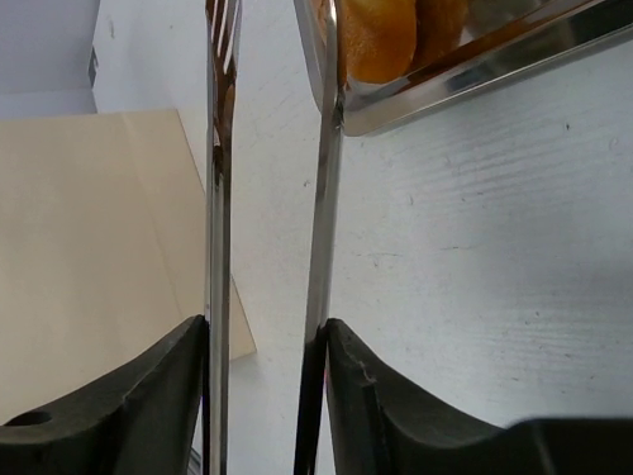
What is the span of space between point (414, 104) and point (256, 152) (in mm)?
173

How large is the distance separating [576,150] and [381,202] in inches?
4.16

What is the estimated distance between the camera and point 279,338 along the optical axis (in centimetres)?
40.9

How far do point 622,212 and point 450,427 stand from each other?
124mm

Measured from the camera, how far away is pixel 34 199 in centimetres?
41.1

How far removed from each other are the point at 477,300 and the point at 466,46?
103 mm

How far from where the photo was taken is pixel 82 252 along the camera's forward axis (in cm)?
41.3

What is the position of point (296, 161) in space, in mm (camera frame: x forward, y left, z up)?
(326, 13, 49)

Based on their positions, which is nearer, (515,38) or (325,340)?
(325,340)

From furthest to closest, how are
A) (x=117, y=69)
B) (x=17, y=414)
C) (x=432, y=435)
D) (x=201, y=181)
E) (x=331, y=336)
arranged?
(x=117, y=69) → (x=201, y=181) → (x=17, y=414) → (x=331, y=336) → (x=432, y=435)

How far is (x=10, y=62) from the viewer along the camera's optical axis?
0.793 meters

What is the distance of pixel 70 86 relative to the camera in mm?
933

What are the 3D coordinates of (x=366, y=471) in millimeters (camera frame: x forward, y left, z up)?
(76, -8, -37)

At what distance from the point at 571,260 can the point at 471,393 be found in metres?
0.085

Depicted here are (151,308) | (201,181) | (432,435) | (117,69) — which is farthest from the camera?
(117,69)

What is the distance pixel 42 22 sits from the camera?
72.2cm

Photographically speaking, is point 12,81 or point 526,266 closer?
point 526,266

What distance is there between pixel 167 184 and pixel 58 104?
1.984 ft

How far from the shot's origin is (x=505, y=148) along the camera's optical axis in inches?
7.55

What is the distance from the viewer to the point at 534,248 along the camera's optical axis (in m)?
0.189

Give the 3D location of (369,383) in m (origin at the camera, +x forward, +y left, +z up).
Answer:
(0.092, -0.010, -0.027)

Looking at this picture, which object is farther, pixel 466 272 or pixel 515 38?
pixel 466 272

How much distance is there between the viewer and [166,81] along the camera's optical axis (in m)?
0.520
